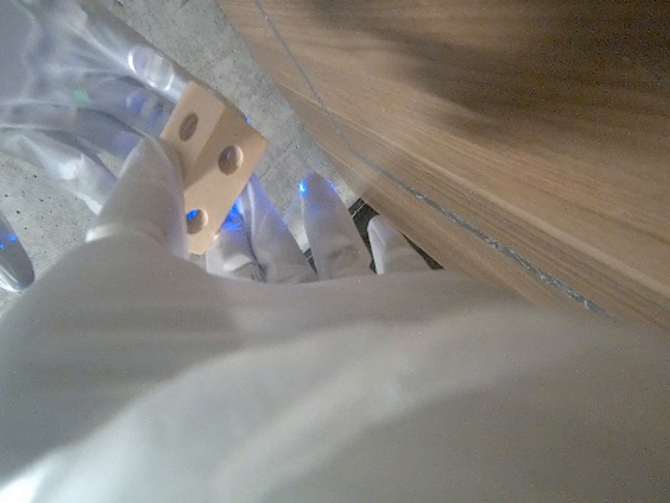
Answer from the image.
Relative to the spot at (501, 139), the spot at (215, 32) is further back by 319mm.
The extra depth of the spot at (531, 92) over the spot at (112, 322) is 101mm.
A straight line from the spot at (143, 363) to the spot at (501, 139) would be 208mm long.
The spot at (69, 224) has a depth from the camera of 535mm.
